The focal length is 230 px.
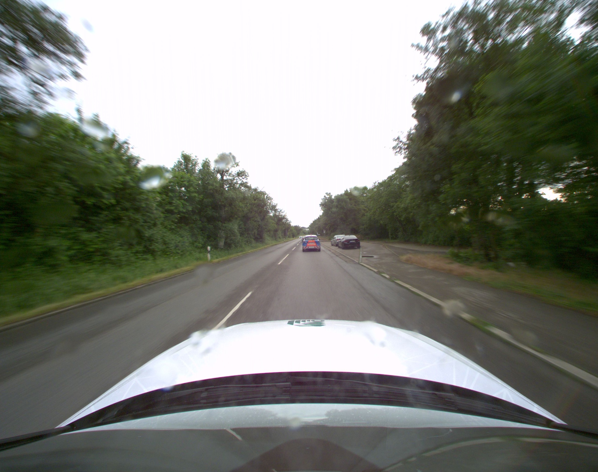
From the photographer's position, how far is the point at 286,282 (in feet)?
24.4

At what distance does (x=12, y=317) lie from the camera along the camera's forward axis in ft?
18.4

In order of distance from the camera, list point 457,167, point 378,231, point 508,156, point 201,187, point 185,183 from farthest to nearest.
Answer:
point 378,231, point 201,187, point 185,183, point 457,167, point 508,156

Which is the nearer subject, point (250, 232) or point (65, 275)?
point (65, 275)

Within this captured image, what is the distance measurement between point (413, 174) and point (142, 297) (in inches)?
459

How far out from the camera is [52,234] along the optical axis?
908 cm

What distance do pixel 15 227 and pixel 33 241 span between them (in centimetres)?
69

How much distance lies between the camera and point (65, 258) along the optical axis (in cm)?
875

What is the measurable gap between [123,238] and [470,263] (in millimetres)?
17505

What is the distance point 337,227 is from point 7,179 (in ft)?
181

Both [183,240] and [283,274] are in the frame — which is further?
[183,240]

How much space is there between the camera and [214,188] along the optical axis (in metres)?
20.5

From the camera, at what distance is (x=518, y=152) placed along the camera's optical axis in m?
4.83

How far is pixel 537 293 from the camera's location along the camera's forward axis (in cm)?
485

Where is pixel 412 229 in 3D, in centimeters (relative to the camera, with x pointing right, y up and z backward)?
(1685, 98, -3341)

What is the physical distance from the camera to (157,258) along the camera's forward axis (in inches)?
557

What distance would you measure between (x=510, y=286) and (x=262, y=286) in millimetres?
6516

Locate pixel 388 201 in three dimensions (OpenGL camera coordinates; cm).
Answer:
(1259, 485, -3158)

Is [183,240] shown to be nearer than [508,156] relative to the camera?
No

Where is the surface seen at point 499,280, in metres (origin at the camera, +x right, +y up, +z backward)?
(5.34, -1.16, -5.94)

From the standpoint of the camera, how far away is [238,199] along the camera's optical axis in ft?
70.1

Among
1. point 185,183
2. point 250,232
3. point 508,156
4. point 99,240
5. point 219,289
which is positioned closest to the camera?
point 508,156

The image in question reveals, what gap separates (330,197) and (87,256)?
50207 millimetres
